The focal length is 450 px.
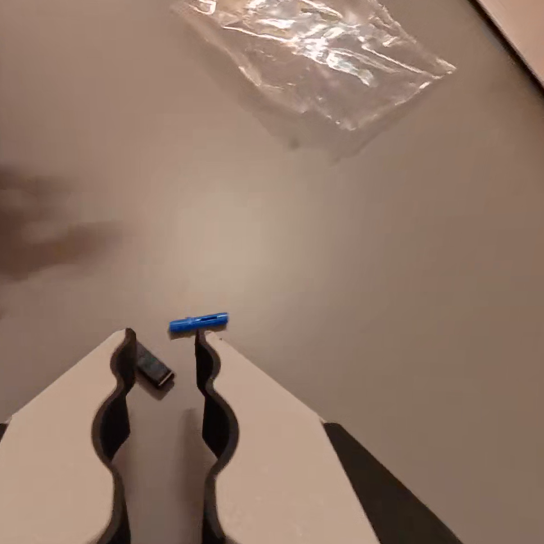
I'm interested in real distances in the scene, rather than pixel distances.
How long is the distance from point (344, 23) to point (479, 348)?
0.587 feet

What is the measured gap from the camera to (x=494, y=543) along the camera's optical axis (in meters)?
0.166

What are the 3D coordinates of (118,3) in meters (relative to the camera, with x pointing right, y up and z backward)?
(-0.085, 0.137, -0.266)

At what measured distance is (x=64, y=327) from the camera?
0.173 metres

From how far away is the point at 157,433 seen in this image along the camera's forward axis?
160mm

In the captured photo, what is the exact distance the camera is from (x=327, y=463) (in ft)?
0.273

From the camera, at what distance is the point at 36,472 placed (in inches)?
2.67

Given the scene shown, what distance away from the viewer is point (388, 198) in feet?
0.764

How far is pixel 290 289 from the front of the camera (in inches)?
7.92

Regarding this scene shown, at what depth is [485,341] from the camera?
206 millimetres

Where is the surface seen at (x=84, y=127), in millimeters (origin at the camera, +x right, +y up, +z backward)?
(-92, 67, -224)

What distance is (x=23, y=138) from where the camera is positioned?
0.215 metres

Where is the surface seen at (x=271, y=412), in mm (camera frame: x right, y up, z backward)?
(0, -31, -95)
